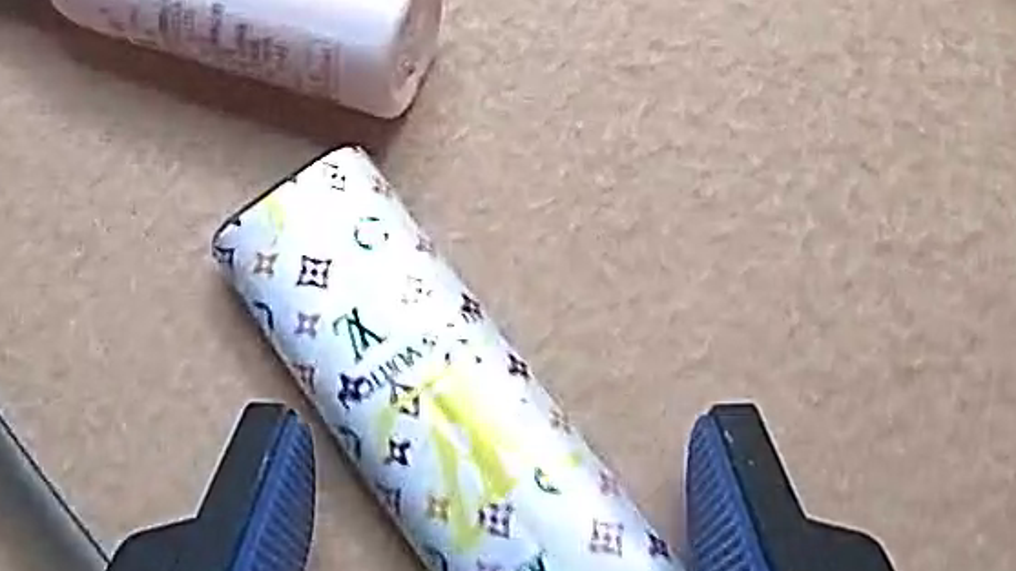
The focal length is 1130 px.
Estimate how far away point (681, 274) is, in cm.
14.0
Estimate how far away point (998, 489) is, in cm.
12.8
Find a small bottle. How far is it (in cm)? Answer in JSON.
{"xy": [292, 8], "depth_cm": 13.5}
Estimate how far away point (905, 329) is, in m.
0.136
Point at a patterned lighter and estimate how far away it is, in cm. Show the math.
Location: (424, 394)
Endpoints: (400, 530), (562, 409)
Span in pixels = sqrt((562 - 400)^2 + (530 - 409)^2) = 202 px
True span: about 2.3 cm
Distance from the camera = focal length * true span / span in pixels = 1130 * 2.3 / 202 = 12.9 cm
